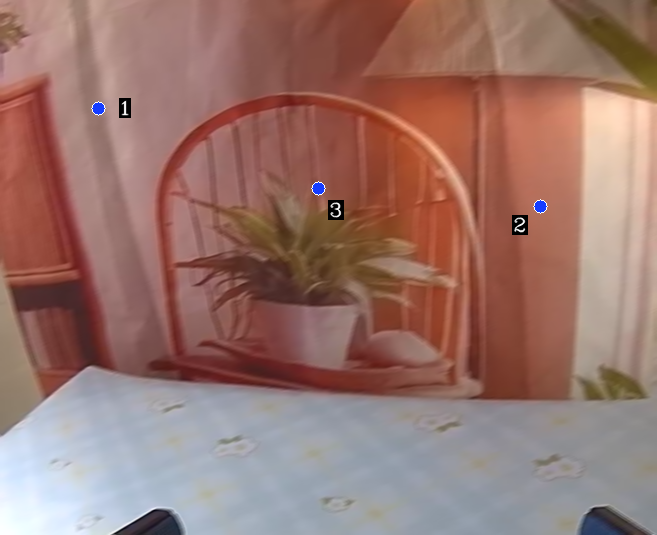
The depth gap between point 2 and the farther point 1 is 4.7 in.
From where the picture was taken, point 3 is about 27.1 in away.
